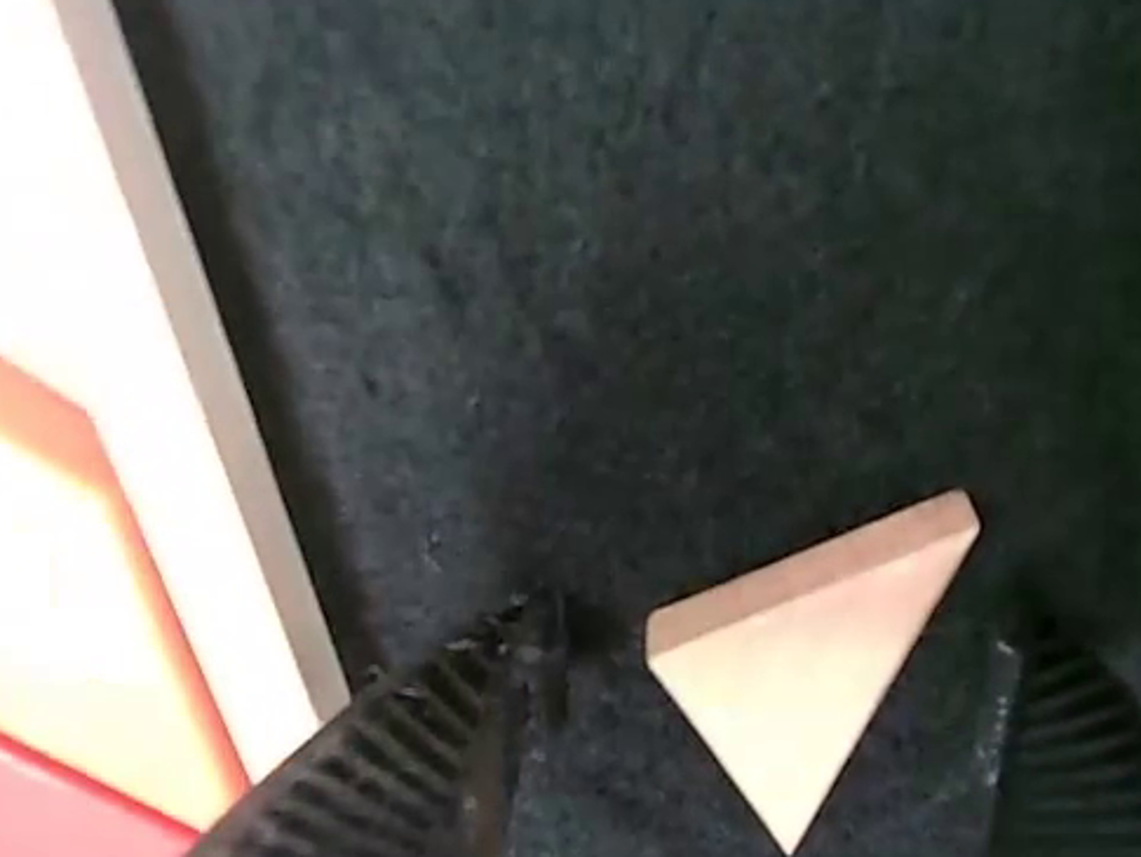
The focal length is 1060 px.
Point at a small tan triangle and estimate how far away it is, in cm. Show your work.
Location: (804, 672)
Endpoints: (722, 584), (891, 682)
Size in the image = √((891 - 722)² + (682 - 584)²) = 195 px
Actual size ≈ 2.1 cm
Depth = focal length × actual size / size in the image = 1060 × 2.1 / 195 = 11.4 cm
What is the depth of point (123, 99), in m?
0.086
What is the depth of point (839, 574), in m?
0.107
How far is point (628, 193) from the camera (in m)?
0.091
